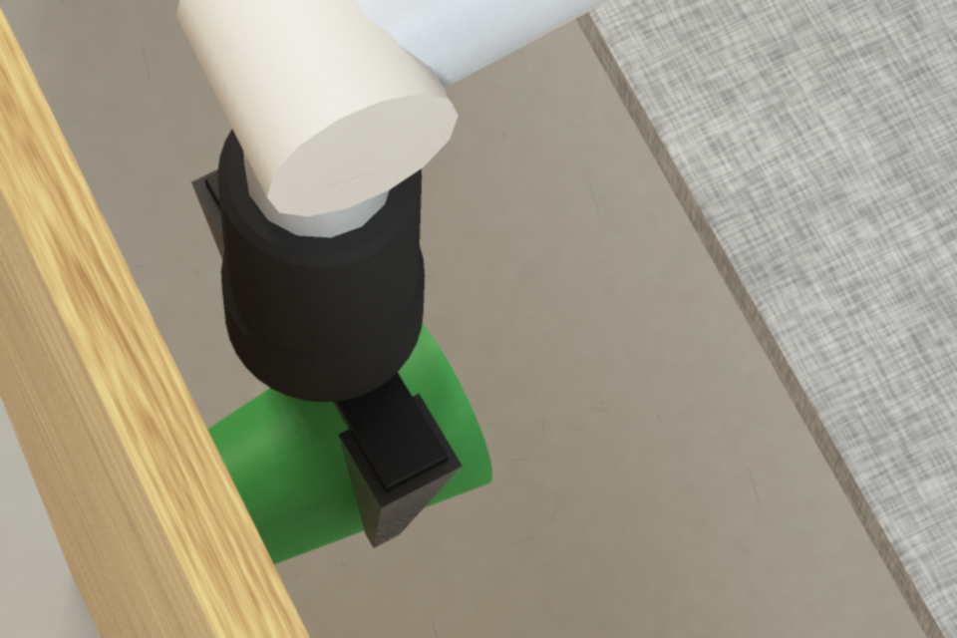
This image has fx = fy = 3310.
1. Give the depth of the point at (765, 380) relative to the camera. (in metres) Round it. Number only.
2.2
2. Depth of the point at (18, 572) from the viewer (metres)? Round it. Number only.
2.2
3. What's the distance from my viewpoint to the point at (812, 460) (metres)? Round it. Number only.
2.2
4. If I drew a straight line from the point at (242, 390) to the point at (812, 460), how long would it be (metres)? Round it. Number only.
0.4
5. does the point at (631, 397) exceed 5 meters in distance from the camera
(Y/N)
N
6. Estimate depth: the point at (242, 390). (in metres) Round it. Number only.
2.2
